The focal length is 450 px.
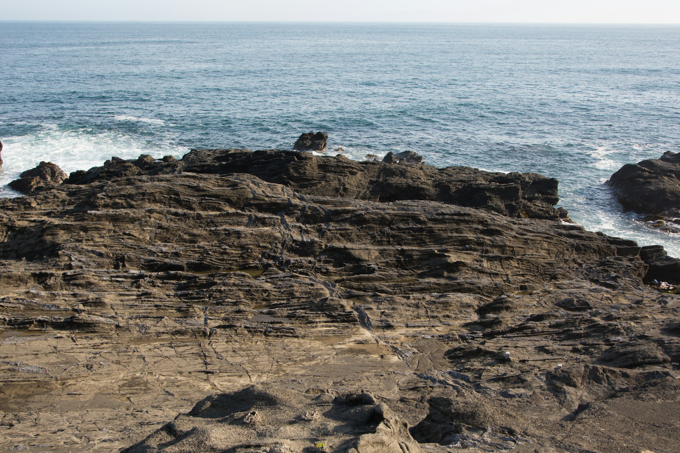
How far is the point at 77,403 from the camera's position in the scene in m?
9.80

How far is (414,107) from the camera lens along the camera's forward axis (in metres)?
54.8

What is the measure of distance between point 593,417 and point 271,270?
31.1 ft

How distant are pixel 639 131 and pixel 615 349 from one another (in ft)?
146

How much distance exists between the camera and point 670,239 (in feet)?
84.4

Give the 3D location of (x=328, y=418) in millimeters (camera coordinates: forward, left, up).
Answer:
(7265, 190, -3114)

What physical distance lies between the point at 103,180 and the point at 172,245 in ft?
32.1

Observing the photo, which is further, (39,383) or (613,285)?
(613,285)

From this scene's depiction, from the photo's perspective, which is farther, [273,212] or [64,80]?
[64,80]

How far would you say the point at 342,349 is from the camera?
39.8ft

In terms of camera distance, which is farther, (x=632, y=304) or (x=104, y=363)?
(x=632, y=304)

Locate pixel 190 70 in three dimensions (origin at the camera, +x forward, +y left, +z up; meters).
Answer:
(79.82, 26.16, 27.36)

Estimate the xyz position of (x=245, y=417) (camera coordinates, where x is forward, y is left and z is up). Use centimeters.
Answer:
(721, 153, -307)

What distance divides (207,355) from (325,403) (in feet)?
15.7

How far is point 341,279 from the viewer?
47.8 ft

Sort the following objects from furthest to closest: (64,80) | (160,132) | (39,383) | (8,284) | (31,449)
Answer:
(64,80) > (160,132) > (8,284) > (39,383) > (31,449)

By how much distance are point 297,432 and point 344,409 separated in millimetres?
1097

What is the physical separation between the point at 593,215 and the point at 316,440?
28.1m

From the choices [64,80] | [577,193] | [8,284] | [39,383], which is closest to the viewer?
[39,383]

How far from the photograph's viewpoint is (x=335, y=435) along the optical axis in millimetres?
6645

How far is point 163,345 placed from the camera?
38.5 ft

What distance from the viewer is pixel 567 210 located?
2916 centimetres

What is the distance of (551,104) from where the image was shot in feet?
190
